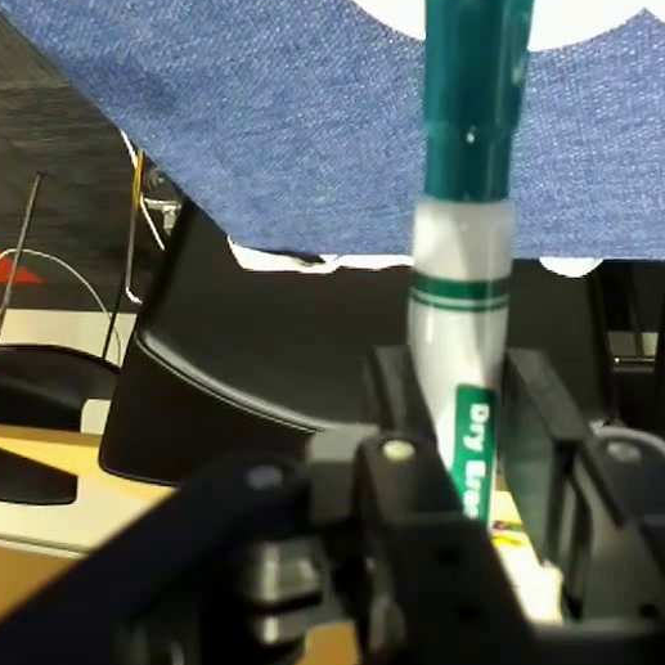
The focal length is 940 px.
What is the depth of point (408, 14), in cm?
28.2
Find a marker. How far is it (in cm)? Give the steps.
Pixel: (476, 3)
Edges: (412, 239), (512, 248)
Apparent span = sqrt((512 - 412)^2 + (248 - 239)^2) = 100 px
Real span: about 1.7 cm
Distance = focal length * real span / apparent span = 940 * 1.7 / 100 = 16.0 cm
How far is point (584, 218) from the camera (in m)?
0.59
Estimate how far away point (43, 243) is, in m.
3.07
